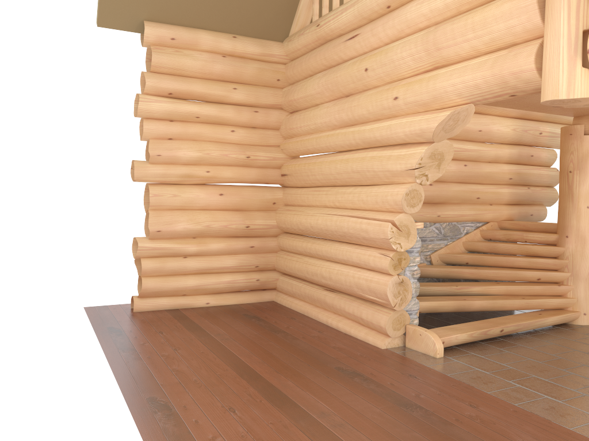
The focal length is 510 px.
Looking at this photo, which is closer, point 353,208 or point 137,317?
point 353,208

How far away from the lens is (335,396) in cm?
461

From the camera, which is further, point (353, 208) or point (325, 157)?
point (325, 157)

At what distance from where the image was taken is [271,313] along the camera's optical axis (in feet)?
25.6

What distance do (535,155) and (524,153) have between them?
10.3 inches

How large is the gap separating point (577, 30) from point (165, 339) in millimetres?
5349

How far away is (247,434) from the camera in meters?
3.85

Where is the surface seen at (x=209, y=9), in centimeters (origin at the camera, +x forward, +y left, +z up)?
(781, 130, 324)

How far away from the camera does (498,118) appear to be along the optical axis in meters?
8.42

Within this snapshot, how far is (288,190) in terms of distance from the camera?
8648 mm

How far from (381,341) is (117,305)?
4395 mm

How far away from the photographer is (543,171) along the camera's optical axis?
894 centimetres

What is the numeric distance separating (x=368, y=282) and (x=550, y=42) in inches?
132

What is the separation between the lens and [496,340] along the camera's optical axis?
21.5 feet

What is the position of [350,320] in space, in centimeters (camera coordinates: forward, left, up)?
(685, -74, -135)

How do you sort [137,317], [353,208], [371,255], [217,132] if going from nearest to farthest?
1. [371,255]
2. [353,208]
3. [137,317]
4. [217,132]

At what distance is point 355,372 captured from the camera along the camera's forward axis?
5.23 meters

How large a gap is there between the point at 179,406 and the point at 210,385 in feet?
1.69

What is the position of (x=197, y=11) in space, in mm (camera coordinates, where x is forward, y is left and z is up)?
(7763, 1484, 3191)

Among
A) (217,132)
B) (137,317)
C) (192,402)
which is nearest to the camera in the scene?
(192,402)

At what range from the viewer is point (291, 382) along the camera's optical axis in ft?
16.2

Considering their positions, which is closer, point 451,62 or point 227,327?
point 451,62

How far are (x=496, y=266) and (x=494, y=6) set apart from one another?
443cm
